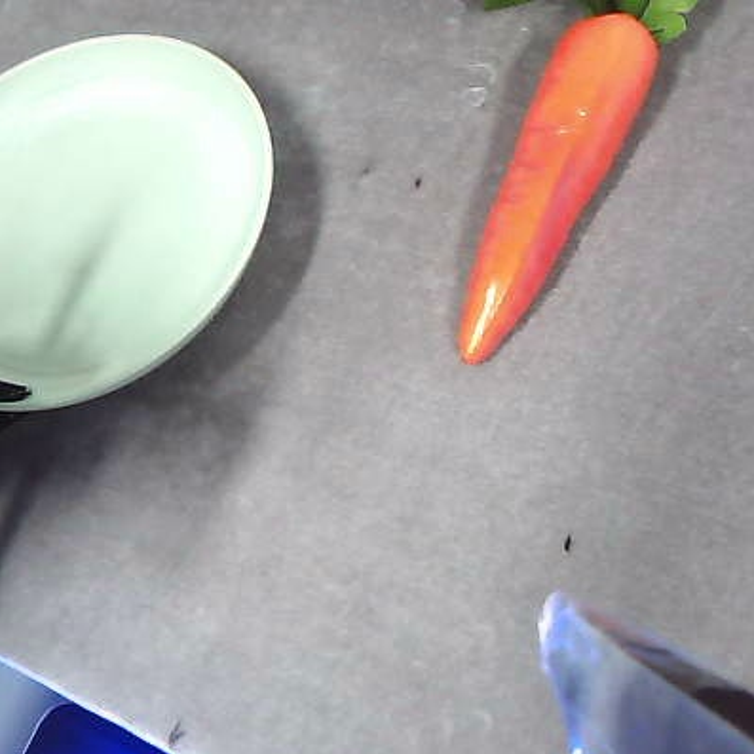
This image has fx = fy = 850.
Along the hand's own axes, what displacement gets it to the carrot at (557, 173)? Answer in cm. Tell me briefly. About 11.3 cm right, 5.4 cm up and 22.0 cm forward.
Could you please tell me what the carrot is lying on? The carrot is lying on a flat grey surface.
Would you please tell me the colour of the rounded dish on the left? The rounded dish is a pale mint green.
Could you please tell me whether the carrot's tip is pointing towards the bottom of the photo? Yes, the carrot's tip is pointing towards the bottom of the photo.
